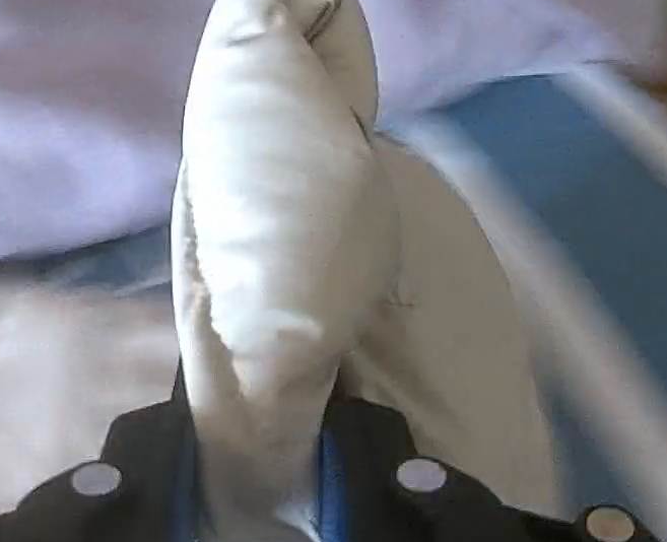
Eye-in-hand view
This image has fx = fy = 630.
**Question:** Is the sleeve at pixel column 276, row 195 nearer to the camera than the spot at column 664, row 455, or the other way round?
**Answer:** That's the sleeve at pixel column 276, row 195.

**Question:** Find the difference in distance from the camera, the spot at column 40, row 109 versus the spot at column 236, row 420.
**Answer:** The spot at column 40, row 109 sits 0.131 m further back.

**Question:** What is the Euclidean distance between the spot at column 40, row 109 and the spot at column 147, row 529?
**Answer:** Around 0.206 m.

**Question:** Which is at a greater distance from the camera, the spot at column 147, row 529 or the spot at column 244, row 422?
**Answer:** The spot at column 244, row 422 sits farther back.

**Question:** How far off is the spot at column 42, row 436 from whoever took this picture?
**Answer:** 0.234 m.

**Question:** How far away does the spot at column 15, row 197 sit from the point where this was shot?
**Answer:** 0.249 m, roughly.

